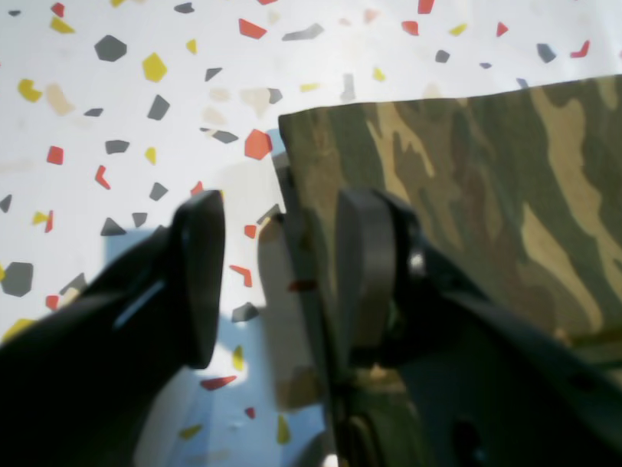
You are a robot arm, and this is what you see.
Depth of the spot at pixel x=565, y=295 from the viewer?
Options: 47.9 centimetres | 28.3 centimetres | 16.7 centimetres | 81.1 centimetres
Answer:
16.7 centimetres
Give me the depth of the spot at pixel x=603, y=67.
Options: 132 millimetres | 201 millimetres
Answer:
201 millimetres
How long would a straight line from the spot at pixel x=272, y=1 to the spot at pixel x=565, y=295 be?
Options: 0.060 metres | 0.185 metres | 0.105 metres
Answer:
0.185 metres
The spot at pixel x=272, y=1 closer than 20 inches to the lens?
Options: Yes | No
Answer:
Yes
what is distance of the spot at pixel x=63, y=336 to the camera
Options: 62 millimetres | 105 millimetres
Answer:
62 millimetres
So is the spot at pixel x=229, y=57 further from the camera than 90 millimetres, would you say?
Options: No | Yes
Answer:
Yes
